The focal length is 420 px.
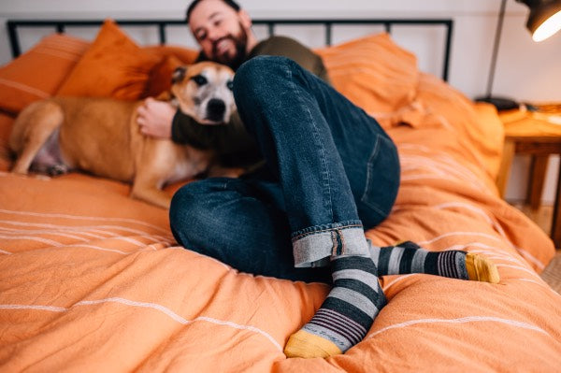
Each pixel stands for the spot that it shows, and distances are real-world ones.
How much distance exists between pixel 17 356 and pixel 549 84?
8.16ft

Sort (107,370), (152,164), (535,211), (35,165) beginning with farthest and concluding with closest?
(535,211)
(35,165)
(152,164)
(107,370)

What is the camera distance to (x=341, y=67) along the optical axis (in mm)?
1850

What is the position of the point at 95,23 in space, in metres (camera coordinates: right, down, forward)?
(-1.03, -0.91, 2.36)

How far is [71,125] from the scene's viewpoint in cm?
179

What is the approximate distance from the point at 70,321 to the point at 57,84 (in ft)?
5.70

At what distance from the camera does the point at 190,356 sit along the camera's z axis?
0.59 meters

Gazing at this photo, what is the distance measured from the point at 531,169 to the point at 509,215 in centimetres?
136

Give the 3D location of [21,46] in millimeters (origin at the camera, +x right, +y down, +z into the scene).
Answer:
(-1525, -827, 2500)

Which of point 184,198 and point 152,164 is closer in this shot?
point 184,198

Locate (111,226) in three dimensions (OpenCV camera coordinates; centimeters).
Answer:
(-43, 10, 109)

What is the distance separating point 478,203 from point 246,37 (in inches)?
41.4

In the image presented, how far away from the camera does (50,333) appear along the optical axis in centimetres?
60

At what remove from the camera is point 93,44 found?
2023 mm

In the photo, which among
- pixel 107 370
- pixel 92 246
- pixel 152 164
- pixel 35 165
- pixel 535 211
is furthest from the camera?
pixel 535 211

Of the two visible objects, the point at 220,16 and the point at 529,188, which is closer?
the point at 220,16

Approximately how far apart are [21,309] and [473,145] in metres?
1.60

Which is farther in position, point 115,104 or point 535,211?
point 535,211

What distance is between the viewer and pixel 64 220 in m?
1.13

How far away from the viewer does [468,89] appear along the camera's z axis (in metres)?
2.29

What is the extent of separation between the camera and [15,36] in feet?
7.90

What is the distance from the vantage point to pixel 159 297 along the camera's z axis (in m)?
0.72

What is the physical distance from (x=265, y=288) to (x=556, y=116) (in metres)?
1.75
